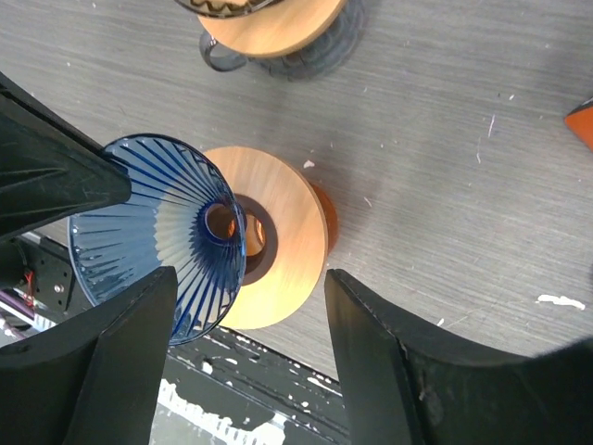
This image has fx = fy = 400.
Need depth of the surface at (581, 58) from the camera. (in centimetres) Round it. 32 centimeters or so.
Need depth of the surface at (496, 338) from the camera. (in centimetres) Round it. 36 centimeters or so.
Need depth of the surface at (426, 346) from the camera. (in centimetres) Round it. 8 centimeters or so.
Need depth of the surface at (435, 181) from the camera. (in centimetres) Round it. 35 centimeters or so.
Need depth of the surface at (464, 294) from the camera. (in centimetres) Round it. 36 centimeters or so.
